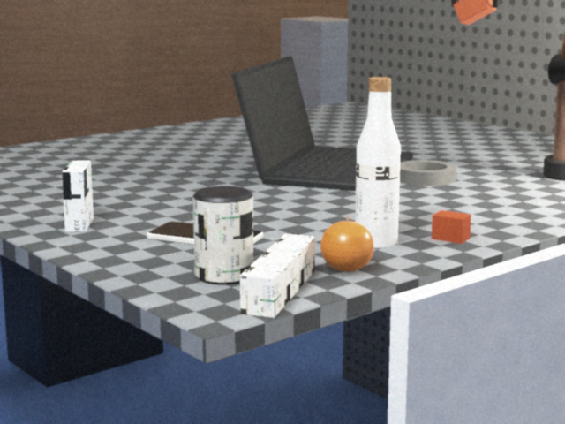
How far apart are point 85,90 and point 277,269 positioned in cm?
358.2

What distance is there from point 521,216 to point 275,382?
1483mm

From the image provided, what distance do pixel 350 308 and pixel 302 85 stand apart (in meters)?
3.237

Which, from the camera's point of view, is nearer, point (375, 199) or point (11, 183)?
point (375, 199)

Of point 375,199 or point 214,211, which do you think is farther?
point 375,199

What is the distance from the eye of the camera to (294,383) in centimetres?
290.2

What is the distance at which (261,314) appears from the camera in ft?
3.735

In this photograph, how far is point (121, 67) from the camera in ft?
14.971

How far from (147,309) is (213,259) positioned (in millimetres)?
115

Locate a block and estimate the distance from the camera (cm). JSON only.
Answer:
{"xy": [472, 10], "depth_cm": 154.2}

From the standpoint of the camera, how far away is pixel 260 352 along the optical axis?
123.23 inches

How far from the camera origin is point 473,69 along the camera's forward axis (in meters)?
2.380

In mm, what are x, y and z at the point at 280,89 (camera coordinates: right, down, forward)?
(-4, -234, 1931)

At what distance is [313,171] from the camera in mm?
1815

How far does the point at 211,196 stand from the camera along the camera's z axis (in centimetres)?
122.9

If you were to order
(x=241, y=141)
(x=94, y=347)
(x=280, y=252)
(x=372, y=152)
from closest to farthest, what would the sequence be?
(x=280, y=252) < (x=372, y=152) < (x=241, y=141) < (x=94, y=347)

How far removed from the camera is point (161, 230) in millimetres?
1459

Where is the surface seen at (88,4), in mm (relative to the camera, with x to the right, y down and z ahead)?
(-859, -918, 4475)
